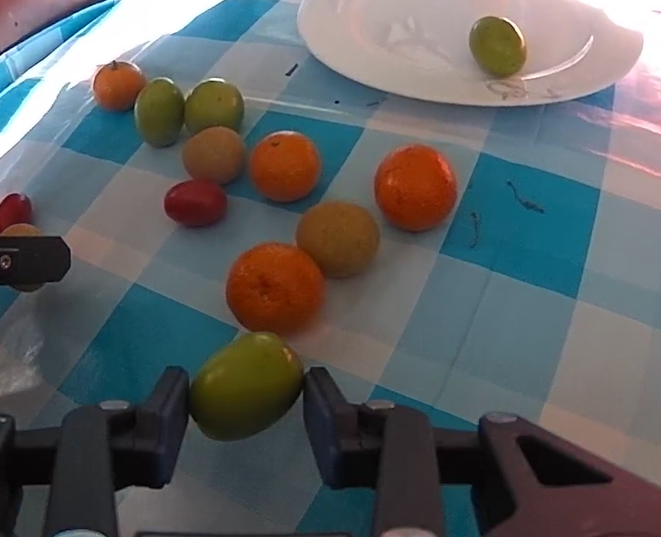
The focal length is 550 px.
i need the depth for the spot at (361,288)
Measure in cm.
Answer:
20.8 cm from the camera.
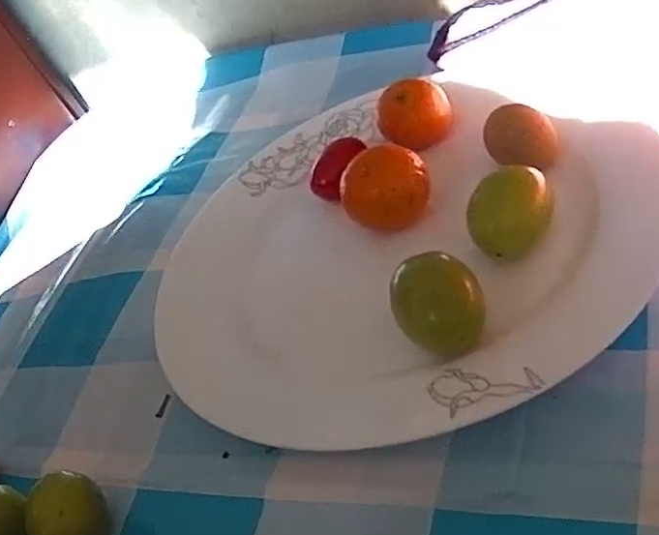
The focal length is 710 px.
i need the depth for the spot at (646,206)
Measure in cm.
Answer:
22.1 cm from the camera.
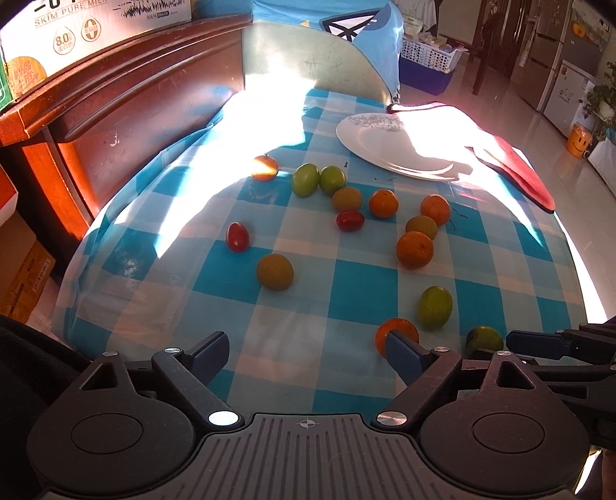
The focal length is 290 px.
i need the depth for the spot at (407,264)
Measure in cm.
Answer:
23.6 cm from the camera.
